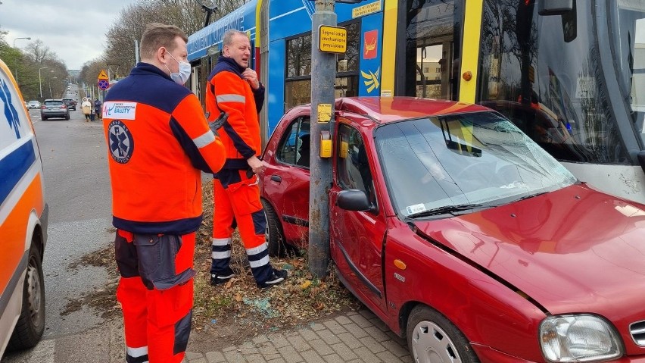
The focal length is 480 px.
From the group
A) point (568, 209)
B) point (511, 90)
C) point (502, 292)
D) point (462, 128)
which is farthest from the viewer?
point (511, 90)

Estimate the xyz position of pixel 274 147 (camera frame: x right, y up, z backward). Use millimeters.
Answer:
(-500, 355, -5035)

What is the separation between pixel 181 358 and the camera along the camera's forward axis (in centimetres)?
271

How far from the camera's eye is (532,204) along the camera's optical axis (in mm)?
2951

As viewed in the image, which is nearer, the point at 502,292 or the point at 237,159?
the point at 502,292

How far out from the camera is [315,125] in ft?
13.4

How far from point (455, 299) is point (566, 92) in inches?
99.8

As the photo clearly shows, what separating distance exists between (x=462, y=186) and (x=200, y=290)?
2.32 m

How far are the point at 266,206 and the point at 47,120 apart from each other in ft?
134

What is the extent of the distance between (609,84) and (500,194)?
1.54 meters

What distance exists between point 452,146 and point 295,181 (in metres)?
1.74

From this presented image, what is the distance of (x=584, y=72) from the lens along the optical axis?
3.92m

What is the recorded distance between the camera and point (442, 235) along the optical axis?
105 inches

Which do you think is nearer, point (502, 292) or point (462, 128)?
point (502, 292)

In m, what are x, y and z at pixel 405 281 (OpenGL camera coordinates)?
(0.47, -0.57, -2.75)

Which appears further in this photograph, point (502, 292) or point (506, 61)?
point (506, 61)

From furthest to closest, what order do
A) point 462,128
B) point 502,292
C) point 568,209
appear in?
1. point 462,128
2. point 568,209
3. point 502,292

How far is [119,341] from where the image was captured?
3.47 metres

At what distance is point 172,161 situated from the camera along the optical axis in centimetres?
248

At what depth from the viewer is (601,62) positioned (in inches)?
150

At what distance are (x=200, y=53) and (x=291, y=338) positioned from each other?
12.5 metres

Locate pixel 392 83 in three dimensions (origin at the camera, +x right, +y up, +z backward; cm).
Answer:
(83, 116, -573)

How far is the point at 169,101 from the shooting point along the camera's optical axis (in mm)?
2418
